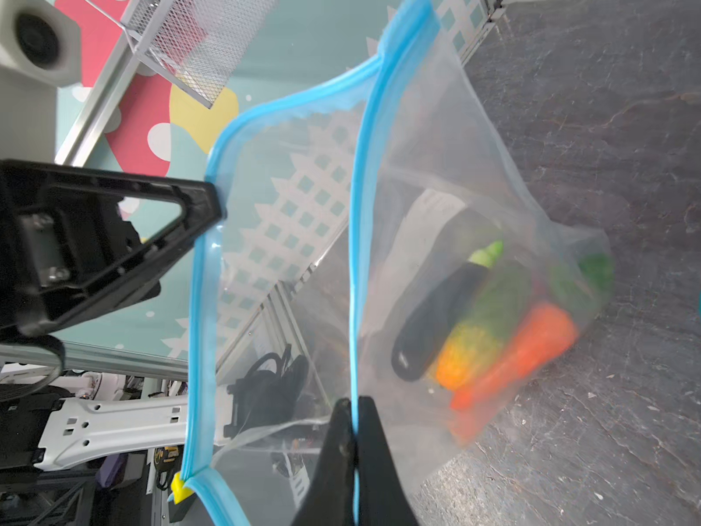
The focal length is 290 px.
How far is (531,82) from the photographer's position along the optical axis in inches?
17.23

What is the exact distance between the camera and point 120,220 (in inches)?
5.90

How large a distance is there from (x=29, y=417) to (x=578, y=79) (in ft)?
2.54

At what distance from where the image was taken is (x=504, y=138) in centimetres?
43.6

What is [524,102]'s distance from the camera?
43.3 cm

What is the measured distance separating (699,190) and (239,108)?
0.60 metres

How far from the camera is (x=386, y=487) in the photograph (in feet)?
0.21

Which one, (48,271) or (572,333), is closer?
(48,271)

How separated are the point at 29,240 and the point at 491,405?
385 millimetres

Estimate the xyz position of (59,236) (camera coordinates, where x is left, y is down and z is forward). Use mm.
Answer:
(124, -11, 127)

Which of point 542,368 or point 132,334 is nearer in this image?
point 542,368

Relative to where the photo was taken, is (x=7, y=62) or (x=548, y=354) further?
(x=548, y=354)

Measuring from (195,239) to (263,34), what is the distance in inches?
18.55

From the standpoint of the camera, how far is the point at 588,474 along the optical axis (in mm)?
267

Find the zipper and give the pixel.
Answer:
(359, 228)

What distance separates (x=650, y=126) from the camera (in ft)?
1.04

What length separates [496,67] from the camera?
0.49 meters

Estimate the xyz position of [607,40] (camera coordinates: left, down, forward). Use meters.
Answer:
(-0.348, -0.282, 0.379)
